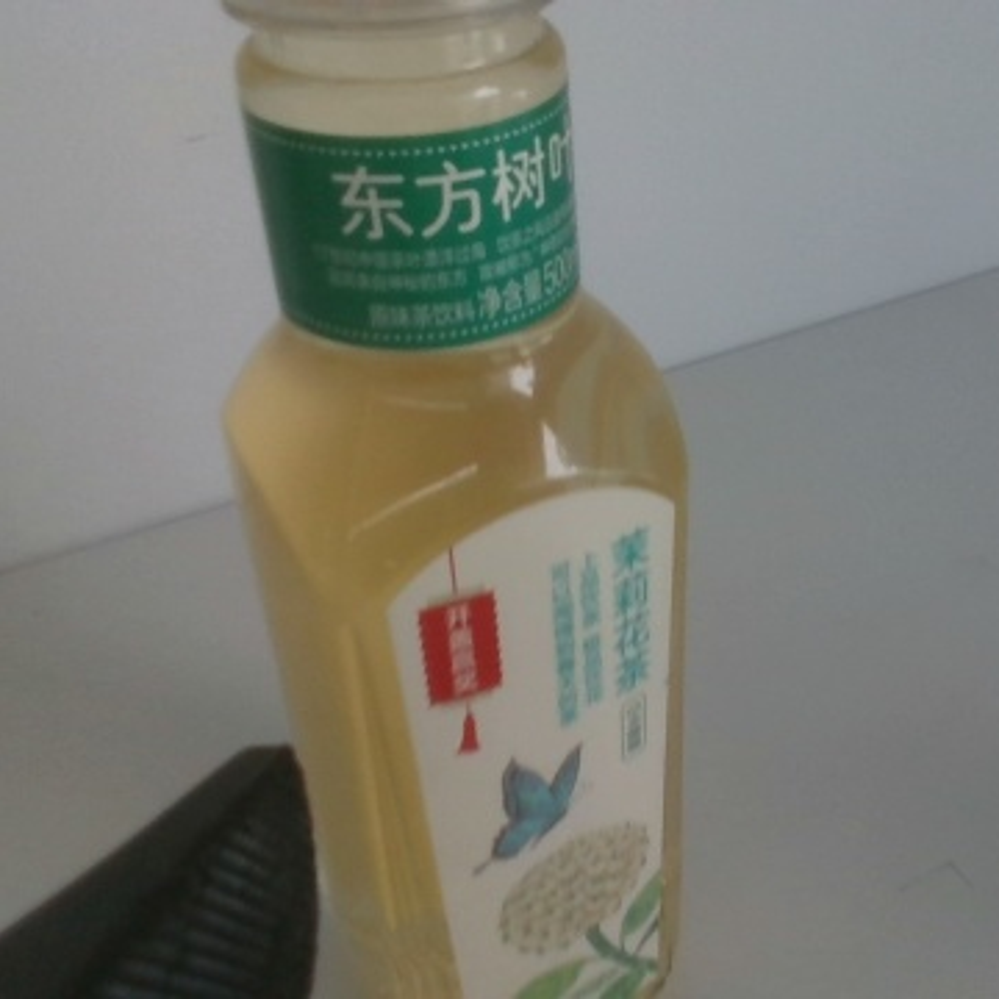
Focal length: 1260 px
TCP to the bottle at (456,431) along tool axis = 0.053 m
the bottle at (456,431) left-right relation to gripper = left
